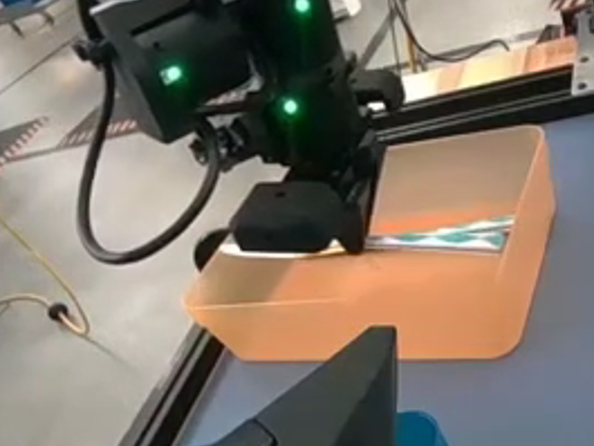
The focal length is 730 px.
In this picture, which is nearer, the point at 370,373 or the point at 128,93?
the point at 370,373

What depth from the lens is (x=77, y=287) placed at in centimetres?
291.4

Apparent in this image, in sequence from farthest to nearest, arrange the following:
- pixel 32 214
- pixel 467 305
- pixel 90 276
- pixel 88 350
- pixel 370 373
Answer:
1. pixel 32 214
2. pixel 90 276
3. pixel 88 350
4. pixel 467 305
5. pixel 370 373

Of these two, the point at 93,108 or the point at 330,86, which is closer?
the point at 330,86

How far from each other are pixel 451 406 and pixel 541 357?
0.065m

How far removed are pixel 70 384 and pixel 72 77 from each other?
3468 millimetres

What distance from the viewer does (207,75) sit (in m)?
0.413

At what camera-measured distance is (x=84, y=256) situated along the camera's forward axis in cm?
310.7

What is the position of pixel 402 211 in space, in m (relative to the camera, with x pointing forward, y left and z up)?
(0.635, -0.094, 0.010)

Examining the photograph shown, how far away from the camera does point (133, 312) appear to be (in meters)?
2.580

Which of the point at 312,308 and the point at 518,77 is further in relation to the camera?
the point at 518,77

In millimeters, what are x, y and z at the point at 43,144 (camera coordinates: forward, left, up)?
(4532, 1411, 447)

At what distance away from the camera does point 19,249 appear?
3423 mm

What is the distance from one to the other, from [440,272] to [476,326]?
0.357ft

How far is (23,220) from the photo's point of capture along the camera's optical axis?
144.87 inches

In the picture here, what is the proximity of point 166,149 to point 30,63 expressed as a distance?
292.4 centimetres

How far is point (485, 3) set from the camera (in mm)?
3307

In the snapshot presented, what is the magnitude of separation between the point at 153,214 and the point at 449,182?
2608mm

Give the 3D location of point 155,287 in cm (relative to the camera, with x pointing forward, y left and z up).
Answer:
(264.8, 46.8, -22.6)

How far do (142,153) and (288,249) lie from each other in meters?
3.368

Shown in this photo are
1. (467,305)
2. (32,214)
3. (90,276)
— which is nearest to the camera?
(467,305)

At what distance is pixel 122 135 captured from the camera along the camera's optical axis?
13.300 feet

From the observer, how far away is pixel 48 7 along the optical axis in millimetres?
6325
